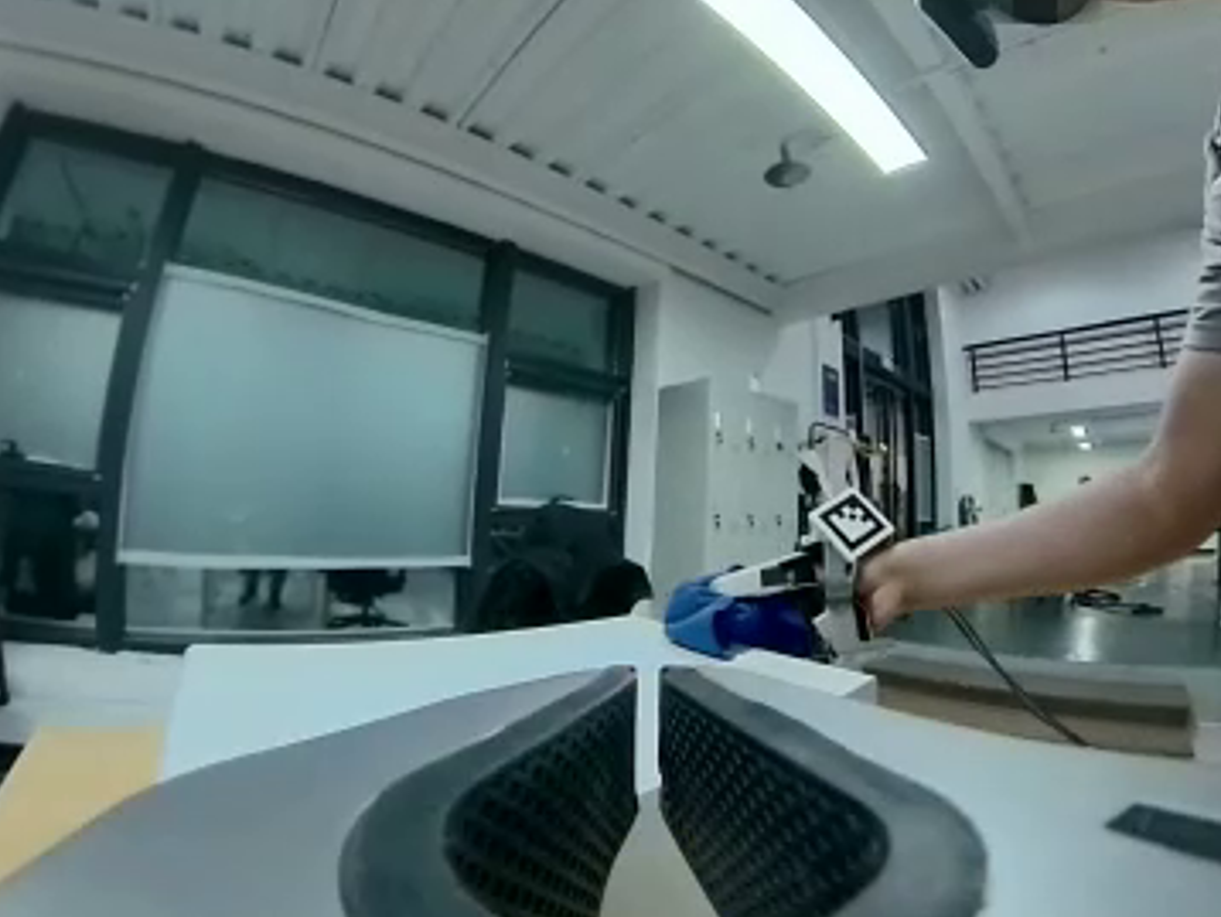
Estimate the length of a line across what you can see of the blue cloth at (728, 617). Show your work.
Real span ≈ 13.5 cm
Edge pixels: (666, 617), (806, 617)
Apparent span = 806 - 666 = 140 px
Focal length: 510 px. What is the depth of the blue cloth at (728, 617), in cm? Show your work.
Depth = focal length × real span / apparent span = 510 × 13.5 / 140 = 49.2 cm
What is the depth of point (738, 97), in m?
2.089
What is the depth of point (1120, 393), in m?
5.973
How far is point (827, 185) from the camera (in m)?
2.701
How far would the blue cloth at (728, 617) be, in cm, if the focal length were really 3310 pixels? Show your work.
Depth = focal length × real span / apparent span = 3310 × 13.5 / 140 = 319.2 cm
